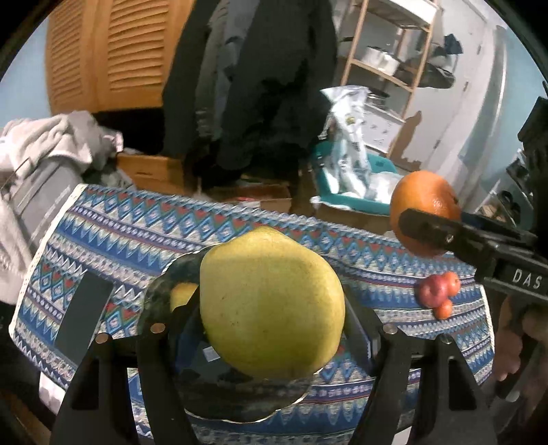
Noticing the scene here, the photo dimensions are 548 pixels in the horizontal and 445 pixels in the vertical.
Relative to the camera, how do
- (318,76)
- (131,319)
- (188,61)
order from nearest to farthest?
(131,319)
(188,61)
(318,76)

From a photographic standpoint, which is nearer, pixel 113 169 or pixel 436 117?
pixel 113 169

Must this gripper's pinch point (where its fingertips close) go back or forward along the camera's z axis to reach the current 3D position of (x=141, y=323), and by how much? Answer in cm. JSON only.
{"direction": "forward", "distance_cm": 7.9}

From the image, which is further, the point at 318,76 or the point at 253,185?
the point at 253,185

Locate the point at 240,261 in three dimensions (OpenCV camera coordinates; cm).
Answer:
(-1.3, 1.2, 8.1)

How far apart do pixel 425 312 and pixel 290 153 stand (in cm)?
58.1

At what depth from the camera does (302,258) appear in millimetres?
86

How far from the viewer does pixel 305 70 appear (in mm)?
430

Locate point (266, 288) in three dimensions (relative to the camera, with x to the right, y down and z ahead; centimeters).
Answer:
(-0.2, 2.1, 7.4)

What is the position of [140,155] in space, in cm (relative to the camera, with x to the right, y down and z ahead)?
(-52.8, -30.0, 68.1)

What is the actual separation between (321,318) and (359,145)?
1.851 ft

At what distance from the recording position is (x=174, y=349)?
62 millimetres

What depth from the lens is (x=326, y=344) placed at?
0.07 metres

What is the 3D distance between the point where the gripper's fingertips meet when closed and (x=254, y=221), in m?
0.26

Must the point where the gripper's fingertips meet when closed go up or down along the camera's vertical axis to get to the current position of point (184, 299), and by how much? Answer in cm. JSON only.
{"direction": "down", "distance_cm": 4.9}

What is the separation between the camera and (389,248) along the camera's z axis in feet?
1.32

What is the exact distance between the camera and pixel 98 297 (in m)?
0.24

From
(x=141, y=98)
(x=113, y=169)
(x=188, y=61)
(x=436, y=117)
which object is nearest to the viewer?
(x=188, y=61)

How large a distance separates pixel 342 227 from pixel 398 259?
0.15 m

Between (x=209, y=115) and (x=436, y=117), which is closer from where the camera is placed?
(x=209, y=115)

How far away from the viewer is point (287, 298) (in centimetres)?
7.4

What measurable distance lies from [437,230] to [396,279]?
34.7cm

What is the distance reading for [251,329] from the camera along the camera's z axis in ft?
0.23

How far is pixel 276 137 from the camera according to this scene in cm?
59.8

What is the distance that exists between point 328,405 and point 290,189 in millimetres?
720

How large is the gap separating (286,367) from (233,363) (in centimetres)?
2.2

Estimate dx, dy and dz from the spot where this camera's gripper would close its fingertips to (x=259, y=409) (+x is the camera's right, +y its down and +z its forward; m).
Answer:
(-0.017, 0.197, 0.068)
